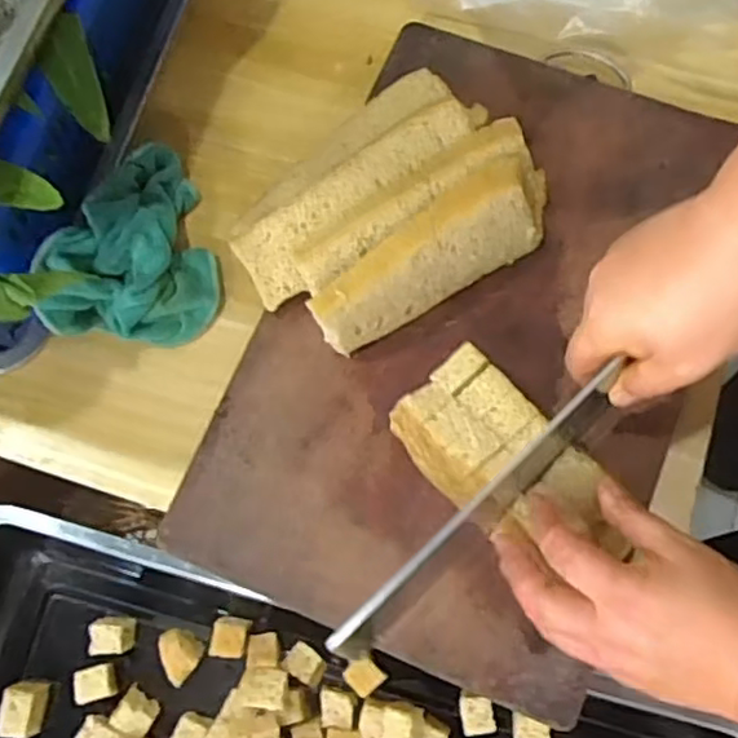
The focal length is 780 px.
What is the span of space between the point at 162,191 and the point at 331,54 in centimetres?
19.4

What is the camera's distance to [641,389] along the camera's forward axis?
435mm

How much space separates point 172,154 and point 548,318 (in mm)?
320

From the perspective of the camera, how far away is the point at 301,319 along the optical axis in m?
0.57

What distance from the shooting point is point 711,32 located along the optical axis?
2.103 ft

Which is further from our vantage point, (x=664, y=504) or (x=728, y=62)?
(x=728, y=62)

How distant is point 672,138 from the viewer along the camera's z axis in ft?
1.90

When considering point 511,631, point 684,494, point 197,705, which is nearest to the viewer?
point 511,631

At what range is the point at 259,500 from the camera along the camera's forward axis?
1.767ft

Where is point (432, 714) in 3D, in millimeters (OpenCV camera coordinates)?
(47, 256, 583)

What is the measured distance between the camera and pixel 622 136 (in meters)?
0.59

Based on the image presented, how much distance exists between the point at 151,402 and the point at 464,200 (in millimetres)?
277

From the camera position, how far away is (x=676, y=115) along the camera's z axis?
23.08 inches

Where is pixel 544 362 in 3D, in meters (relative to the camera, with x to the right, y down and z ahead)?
(0.125, -0.005, 0.550)

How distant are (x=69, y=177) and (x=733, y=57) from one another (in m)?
0.54

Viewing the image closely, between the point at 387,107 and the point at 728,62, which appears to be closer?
the point at 387,107

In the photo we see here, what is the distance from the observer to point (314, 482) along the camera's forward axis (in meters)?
0.54

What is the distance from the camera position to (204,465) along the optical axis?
0.55m

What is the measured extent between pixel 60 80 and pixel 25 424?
253mm

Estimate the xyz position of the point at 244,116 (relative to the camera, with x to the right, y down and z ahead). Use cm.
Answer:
(-10.3, -20.9, 65.0)

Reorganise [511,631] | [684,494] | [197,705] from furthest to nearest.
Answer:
[197,705], [684,494], [511,631]

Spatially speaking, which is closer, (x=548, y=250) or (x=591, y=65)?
(x=548, y=250)

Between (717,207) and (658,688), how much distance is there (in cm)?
25.4
